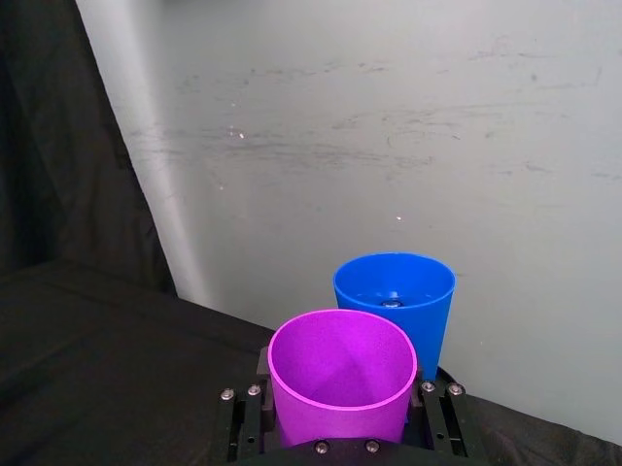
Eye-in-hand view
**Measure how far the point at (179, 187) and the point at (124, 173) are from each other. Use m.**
0.13

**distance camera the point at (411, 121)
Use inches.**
22

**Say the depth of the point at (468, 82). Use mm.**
510

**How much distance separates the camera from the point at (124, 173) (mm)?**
834

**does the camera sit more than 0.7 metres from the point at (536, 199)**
No

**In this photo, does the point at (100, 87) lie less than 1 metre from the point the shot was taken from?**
Yes

